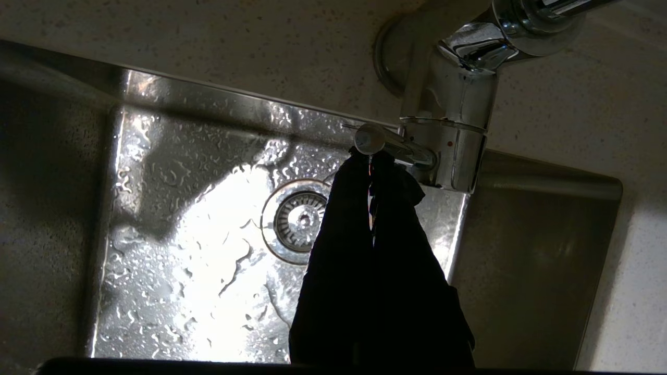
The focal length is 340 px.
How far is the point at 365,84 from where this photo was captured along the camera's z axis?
0.730 feet

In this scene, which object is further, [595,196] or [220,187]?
[220,187]

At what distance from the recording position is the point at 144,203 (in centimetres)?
37.8

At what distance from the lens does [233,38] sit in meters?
0.20

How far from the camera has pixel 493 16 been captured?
132 mm

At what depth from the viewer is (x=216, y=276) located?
1.371 ft

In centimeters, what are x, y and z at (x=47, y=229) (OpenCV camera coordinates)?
(-24.4, 3.2, 28.5)

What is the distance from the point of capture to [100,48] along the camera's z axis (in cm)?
17.7

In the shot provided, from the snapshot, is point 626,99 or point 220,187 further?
point 220,187

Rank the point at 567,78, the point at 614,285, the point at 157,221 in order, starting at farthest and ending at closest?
1. the point at 157,221
2. the point at 614,285
3. the point at 567,78

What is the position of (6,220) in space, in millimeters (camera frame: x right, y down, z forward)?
(-233, 20, 238)

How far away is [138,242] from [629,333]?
0.53 m

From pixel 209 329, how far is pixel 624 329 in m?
0.46

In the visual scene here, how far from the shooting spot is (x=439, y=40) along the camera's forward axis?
0.514ft

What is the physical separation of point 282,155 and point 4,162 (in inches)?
9.55

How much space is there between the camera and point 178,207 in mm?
390

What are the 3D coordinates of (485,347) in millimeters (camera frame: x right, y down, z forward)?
(193, 199, 427)

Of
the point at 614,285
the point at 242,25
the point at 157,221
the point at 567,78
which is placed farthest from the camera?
the point at 157,221

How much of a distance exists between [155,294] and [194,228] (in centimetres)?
9.2

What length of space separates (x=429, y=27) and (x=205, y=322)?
41.4 cm

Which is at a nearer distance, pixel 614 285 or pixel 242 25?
pixel 242 25

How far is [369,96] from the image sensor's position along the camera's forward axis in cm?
22.5

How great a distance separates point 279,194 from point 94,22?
26.6 centimetres
